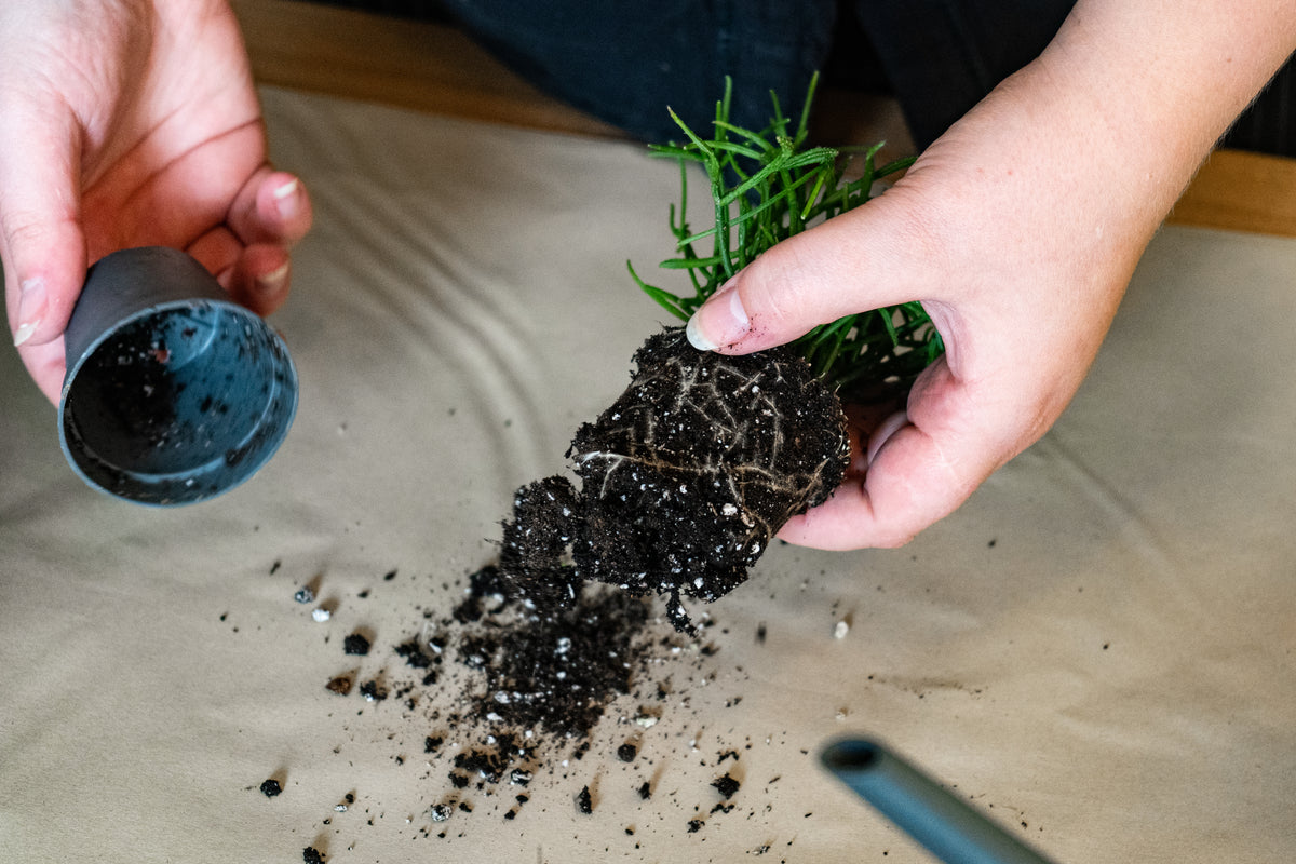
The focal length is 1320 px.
please estimate depth for the plastic nursery pot at pixel x=170, y=381
(Unit: centimeters) Round it. Digits only.
31

Edge to edge, how wide is the plastic nursery pot at pixel x=170, y=381, in centimeters? Round it. Digits only.
5

Could you tell me whether the green plant at pixel x=775, y=213 would fit into a gap 20 cm wide? (Y/N)
Y

What's the camera's distance to the green plant at pixel x=775, y=213, in centimeters? Round it. Digits only.
31

